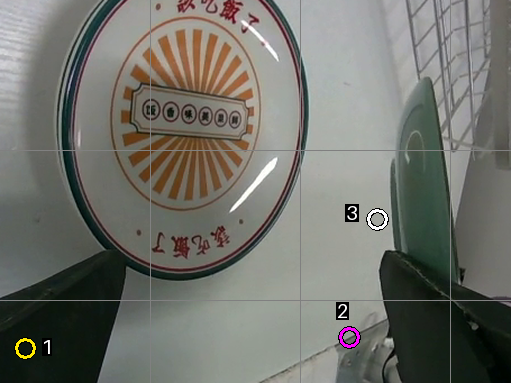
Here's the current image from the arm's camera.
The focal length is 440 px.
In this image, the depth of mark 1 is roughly 0.090 meters.
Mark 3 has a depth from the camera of 0.490 meters.
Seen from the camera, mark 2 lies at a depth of 0.499 meters.
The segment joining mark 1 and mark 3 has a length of 0.441 meters.
